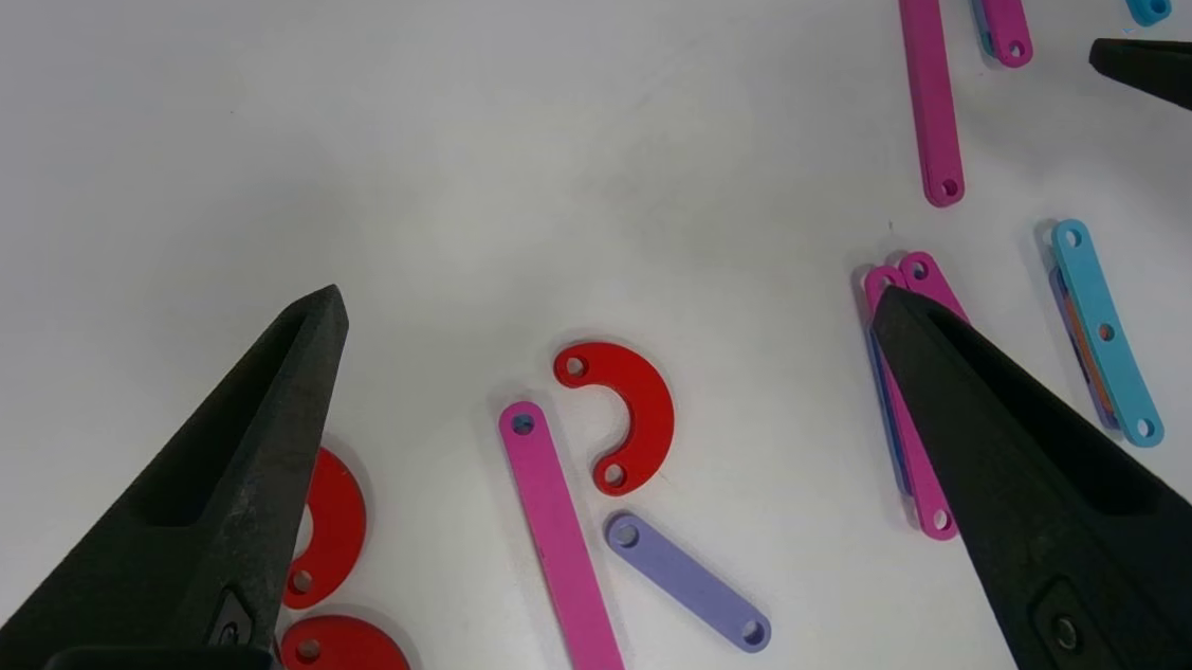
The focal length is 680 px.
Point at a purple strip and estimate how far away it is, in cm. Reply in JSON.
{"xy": [684, 580], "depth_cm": 29.7}
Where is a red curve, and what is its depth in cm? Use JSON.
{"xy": [633, 410], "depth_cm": 30.3}
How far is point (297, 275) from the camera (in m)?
0.294
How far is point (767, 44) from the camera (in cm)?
34.4
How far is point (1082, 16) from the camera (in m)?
0.376
